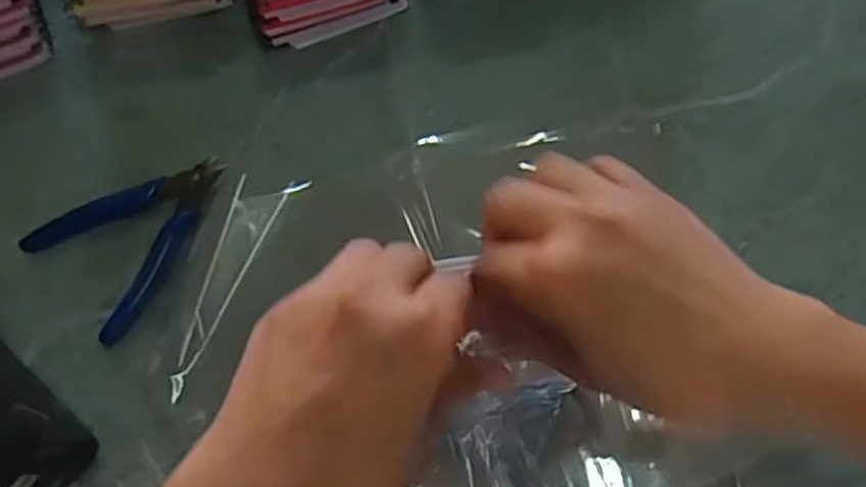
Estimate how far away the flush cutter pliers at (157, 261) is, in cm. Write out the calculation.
Edges: (20, 248), (223, 166)
Real size parallel to the image plane ≈ 13.5 cm
Apparent size = √((223 − 20)² + (248 − 166)²) = 219 px
Focal length ≈ 730 px
Distance from the camera = focal length × real size / apparent size = 730 × 13.5 / 219 = 45.0 cm
